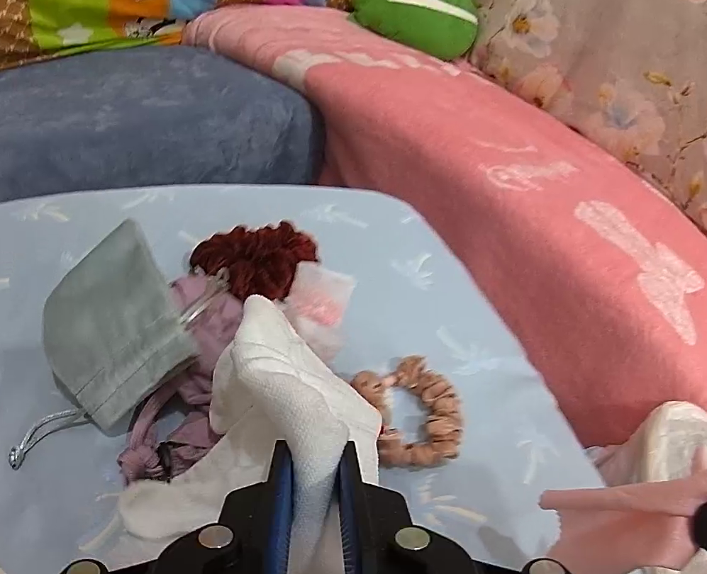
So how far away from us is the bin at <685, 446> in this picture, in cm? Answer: Maybe 28.0 cm.
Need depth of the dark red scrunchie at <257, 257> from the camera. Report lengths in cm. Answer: The camera is 27.9 cm from the dark red scrunchie at <257, 257>.
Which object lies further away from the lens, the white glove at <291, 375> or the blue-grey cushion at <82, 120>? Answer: Farther: the blue-grey cushion
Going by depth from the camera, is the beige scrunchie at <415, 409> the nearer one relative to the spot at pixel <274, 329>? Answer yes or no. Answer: No
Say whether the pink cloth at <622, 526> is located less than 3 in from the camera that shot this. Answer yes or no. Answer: No
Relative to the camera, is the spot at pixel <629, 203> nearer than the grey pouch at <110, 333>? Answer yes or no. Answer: No
